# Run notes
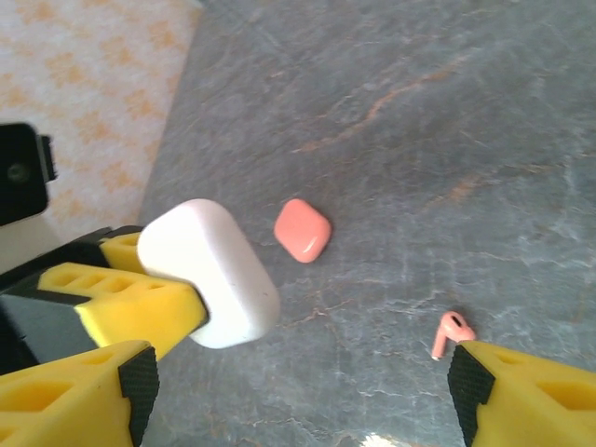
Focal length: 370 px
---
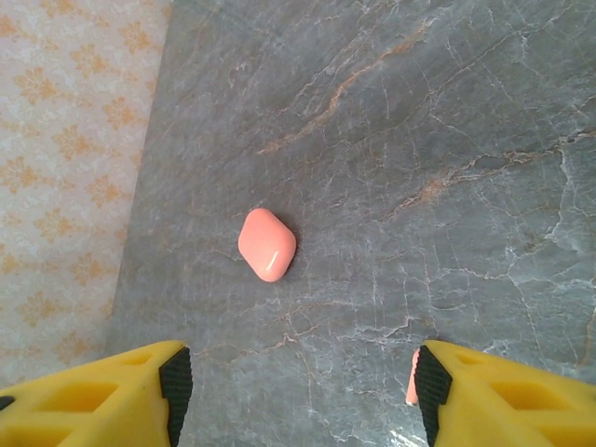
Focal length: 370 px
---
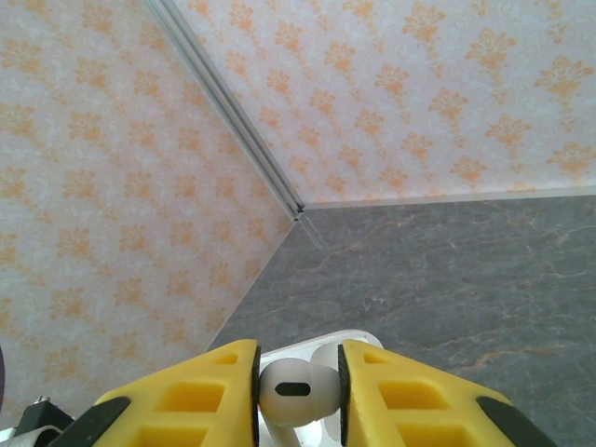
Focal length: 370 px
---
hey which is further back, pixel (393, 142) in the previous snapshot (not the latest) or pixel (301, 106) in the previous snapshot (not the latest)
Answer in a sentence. Of pixel (393, 142) in the previous snapshot (not the latest) and pixel (301, 106) in the previous snapshot (not the latest), the more remote from the camera is pixel (301, 106) in the previous snapshot (not the latest).
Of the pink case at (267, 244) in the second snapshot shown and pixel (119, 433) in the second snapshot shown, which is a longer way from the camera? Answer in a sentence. Of the two, the pink case at (267, 244) in the second snapshot shown and pixel (119, 433) in the second snapshot shown, the farther is the pink case at (267, 244) in the second snapshot shown.
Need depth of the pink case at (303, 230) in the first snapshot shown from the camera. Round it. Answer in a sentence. The estimated depth of the pink case at (303, 230) in the first snapshot shown from the camera is 0.32 meters.
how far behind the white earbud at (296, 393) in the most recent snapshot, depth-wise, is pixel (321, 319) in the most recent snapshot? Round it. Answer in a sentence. Seen from the camera, pixel (321, 319) in the most recent snapshot lies further off than the white earbud at (296, 393) in the most recent snapshot by about 0.49 meters.
